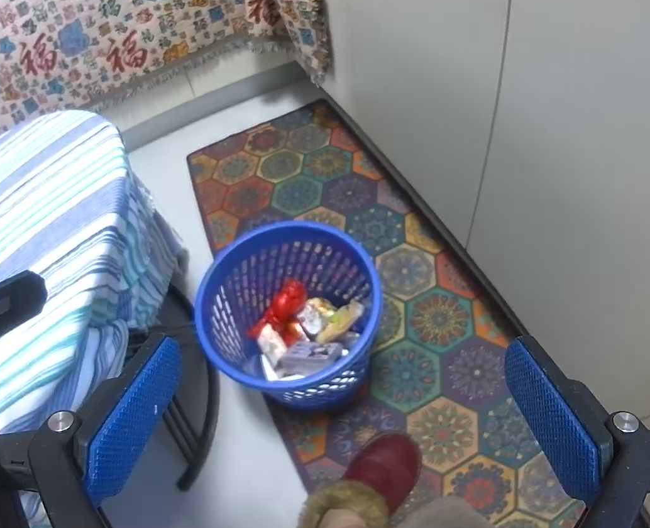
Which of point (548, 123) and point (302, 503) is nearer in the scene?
point (548, 123)

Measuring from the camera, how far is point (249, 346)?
2.223 feet

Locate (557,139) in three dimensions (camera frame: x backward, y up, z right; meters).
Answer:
(-0.344, 0.128, 0.248)

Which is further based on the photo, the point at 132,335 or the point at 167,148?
the point at 167,148

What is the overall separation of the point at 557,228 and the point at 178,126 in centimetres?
115.5

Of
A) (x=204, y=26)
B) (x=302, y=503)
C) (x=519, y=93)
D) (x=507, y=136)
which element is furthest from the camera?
(x=204, y=26)

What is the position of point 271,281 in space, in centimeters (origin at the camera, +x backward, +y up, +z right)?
(-65.5, -3.0, -9.0)

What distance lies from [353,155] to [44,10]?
95.9 centimetres

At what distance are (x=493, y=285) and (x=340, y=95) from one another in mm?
597

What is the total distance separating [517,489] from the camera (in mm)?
524

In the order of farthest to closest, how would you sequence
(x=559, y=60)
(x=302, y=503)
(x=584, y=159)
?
(x=302, y=503) > (x=584, y=159) > (x=559, y=60)

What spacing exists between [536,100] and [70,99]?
3.785 feet

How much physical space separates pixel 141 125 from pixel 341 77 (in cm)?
68.0

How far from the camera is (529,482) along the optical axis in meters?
0.527

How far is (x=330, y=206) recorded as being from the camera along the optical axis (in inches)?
35.86

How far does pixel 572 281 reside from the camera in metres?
0.421

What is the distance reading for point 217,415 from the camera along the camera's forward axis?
0.689 metres

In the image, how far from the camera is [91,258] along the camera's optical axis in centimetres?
31.6

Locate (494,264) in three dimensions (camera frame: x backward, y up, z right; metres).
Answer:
(-0.598, -0.004, 0.278)

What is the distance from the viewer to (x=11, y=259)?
0.332 m

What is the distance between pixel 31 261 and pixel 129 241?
0.444 feet

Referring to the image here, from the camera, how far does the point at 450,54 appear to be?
443 mm
